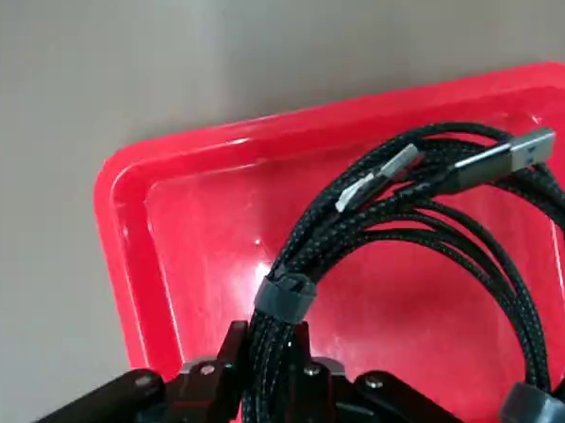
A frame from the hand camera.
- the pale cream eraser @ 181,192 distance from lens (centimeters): Pale cream eraser not visible
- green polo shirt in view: False
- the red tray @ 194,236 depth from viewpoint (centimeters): 25.8
